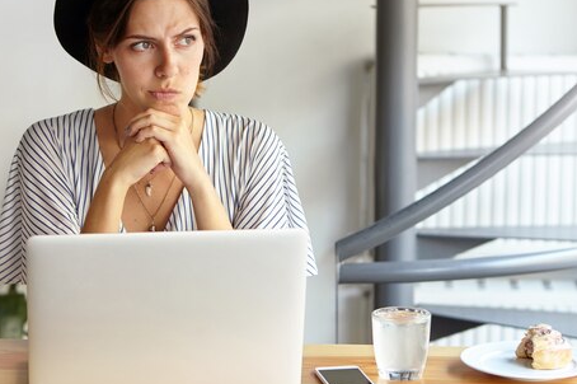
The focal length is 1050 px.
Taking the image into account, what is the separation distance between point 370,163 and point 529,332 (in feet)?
8.78

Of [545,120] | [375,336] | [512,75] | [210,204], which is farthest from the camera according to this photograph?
[512,75]

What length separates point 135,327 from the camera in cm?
136

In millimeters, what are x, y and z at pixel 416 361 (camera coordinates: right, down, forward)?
(181, 241, 1491)

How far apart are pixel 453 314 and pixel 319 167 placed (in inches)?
34.1

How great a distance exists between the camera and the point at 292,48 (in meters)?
4.20

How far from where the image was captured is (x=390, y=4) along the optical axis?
3528 millimetres

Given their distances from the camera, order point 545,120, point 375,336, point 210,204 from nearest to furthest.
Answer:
point 375,336, point 210,204, point 545,120

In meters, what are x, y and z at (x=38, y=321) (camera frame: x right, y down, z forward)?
(-0.32, 0.16, 1.35)

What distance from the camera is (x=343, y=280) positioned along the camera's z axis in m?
2.91

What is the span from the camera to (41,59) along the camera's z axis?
4.12 metres

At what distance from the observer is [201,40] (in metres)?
1.97

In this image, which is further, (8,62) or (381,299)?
(8,62)

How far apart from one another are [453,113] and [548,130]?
3.35ft

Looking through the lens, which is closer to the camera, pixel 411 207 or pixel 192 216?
pixel 192 216

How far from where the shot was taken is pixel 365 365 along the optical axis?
1581mm

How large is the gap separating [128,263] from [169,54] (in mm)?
643

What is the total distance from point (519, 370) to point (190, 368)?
48 centimetres

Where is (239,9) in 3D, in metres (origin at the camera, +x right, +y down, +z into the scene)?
(-0.10, -0.36, 2.10)

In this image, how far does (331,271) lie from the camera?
431 centimetres

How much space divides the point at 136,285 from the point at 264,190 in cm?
71

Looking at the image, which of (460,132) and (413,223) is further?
(460,132)

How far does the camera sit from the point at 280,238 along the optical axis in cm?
136
